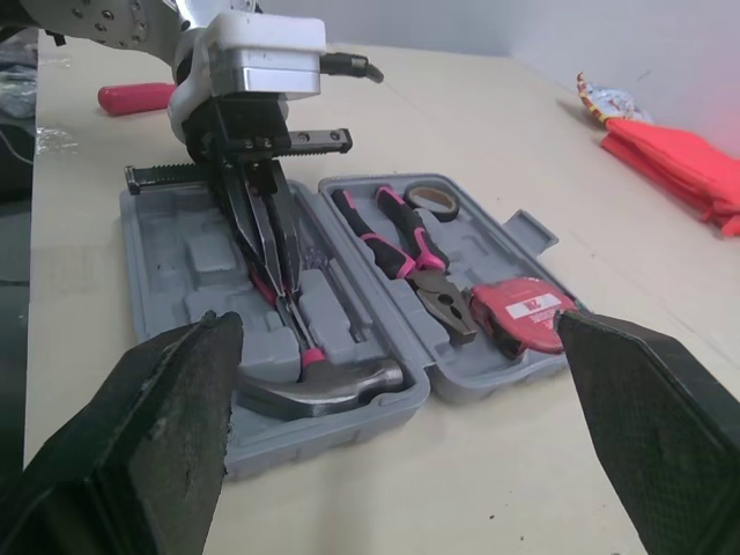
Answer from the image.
Operator: How long would a straight line from the point at (324, 402) to the point at (251, 64) be? Give it in mm. A rough figure will do. Tell me briefly.
Robot: About 144mm.
Operator: Tell me how far into the scene the point at (324, 402) sits, measured from the camera. Give it in mm. A rough figure will do. Tell me briefly.
Robot: Roughly 200mm from the viewpoint.
Operator: What is the distance between the camera and the point at (169, 372)? Give it in mm. A rough figure will do. Tell me briefly.
Robot: 65mm or so.
Operator: What is the distance between the point at (680, 297) and the point at (643, 197), measured point to point? Give it in mm. A rough figure will do. Tell me briefly.
Robot: Straight line: 183mm.
Operator: Camera-to-point at (398, 468) range? Give it in mm. A rough figure will do. Tell me briefly.
Robot: Estimated at 196mm.
